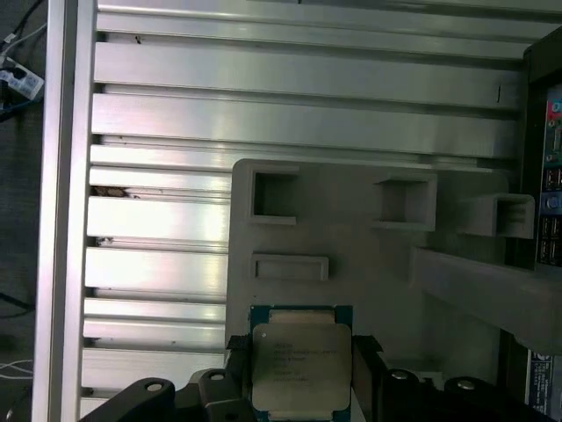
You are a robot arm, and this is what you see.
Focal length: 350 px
measured distance the grey plastic fixture tray at (351, 255) to the cpu at (299, 362) (mm): 135
more remote of point (396, 132) and the cpu at (299, 362): point (396, 132)
the grey plastic fixture tray at (351, 255) distance from lens (mm): 266
distance point (9, 294) to point (396, 132) (mm): 1258
